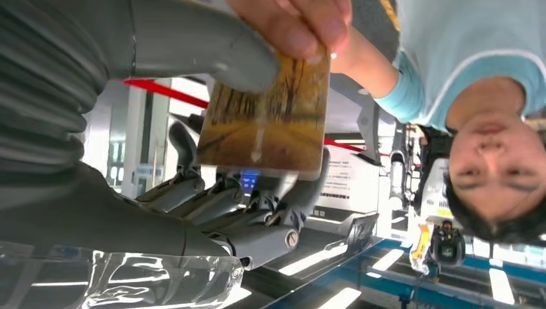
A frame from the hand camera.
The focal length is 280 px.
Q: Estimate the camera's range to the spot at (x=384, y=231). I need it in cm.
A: Approximately 521.3 centimetres
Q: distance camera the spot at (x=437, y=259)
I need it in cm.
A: Approximately 155.6 centimetres
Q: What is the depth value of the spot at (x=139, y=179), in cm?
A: Approximately 331.6 centimetres
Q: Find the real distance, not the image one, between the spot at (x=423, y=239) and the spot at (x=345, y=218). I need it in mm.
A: Approximately 4487 millimetres
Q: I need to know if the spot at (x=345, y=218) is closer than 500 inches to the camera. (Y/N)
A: Y
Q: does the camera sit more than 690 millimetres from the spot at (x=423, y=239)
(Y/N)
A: Y
